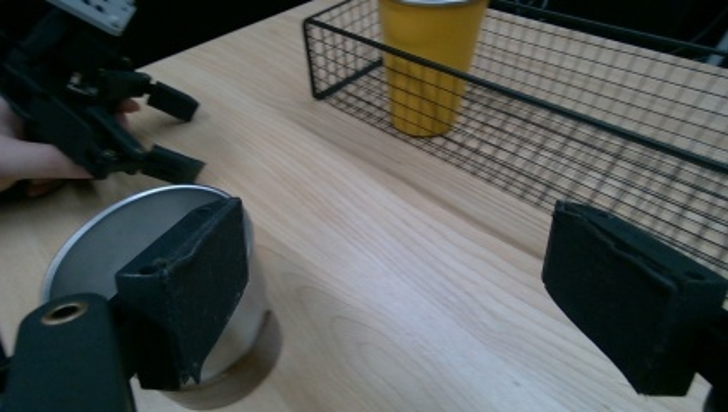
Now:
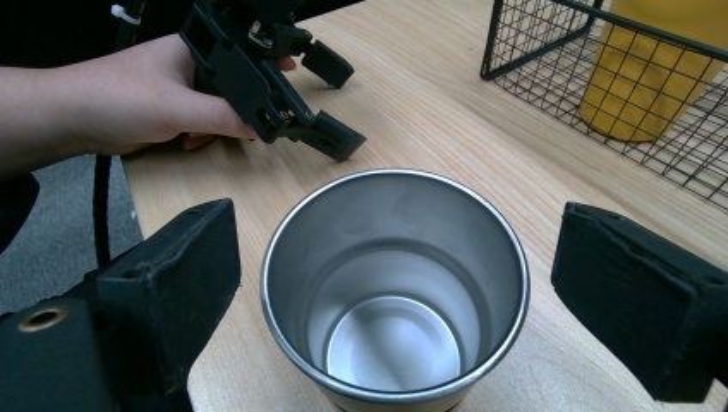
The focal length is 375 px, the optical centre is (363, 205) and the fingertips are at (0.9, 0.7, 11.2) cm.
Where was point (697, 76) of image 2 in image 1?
[453, 91]
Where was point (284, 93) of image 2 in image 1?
[111, 133]
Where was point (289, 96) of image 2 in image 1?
[117, 136]
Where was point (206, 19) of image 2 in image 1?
[19, 76]
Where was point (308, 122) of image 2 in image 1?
[140, 156]
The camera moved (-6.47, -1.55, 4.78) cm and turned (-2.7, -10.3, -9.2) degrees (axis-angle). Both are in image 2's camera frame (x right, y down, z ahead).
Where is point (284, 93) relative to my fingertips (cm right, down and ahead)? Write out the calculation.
Same point in image 1: (111, 133)
Lens distortion: small
Corrected for the turn = (111, 133) rotated by (2.7, 10.3, 9.2) degrees = (211, 91)
Disparity in x = 211 - 284 = -73 px
Pixels from centre = 211 - 363 = -152 px
Depth = (focal length * move right - pixels from centre * move ahead) / disparity = (375 * (-6.47) - (-152) * 4.78) / (-73) = (-2426.25 - (-726.56)) / (-73) = -1699.69 / (-73) = 23.3 cm
Right of the camera = (x - centre x) * depth / focal length = (284 - 363) * 23.3 / 375 = -4.9 cm
Down from the camera = (y - centre y) * depth / focal length = (93 - 205) * 23.3 / 375 = -7.0 cm
Offset = (right, down, depth) - fingertips = (-4.9, -7.0, 23.3) - (0.9, 0.7, 11.2) = (-5.8, -7.7, 12.1) cm
Would the fingertips close on that exact spot? no
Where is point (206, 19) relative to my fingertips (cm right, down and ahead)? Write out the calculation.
Same point in image 1: (19, 76)
Lens distortion: small
Corrected for the turn = (19, 76) rotated by (2.7, 10.3, 9.2) degrees = (144, 31)
Disparity in x = 144 - 206 = -62 px
Pixels from centre = 144 - 363 = -219 px
Depth = (focal length * move right - pixels from centre * move ahead) / disparity = (375 * (-6.47) - (-219) * 4.78) / (-62) = (-2426.25 - (-1046.82)) / (-62) = -1379.43 / (-62) = 22.2 cm
Right of the camera ~ -9.4 cm
Down from the camera ~ -11.1 cm
Offset = (right, down, depth) - fingertips = (-9.4, -11.1, 22.2) - (0.9, 0.7, 11.2) = (-10.3, -11.8, 11.0) cm
Would the fingertips close on that exact spot? no
